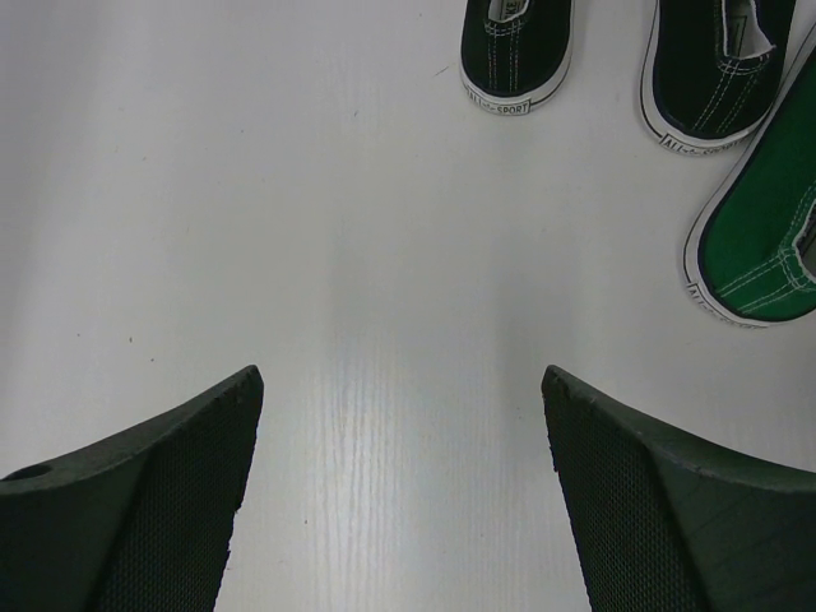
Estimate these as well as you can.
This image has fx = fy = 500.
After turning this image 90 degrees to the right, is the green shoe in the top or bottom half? bottom
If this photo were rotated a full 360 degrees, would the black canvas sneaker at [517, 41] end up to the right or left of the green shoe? left
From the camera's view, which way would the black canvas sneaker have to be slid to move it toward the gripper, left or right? left
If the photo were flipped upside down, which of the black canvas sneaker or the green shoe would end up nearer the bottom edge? the black canvas sneaker
